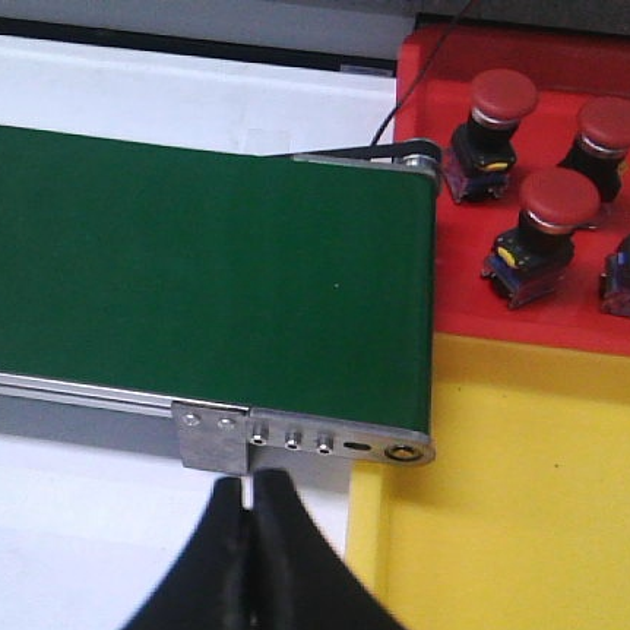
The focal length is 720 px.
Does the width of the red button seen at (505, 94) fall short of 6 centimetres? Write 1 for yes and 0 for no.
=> 1
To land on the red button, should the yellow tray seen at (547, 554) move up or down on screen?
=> up
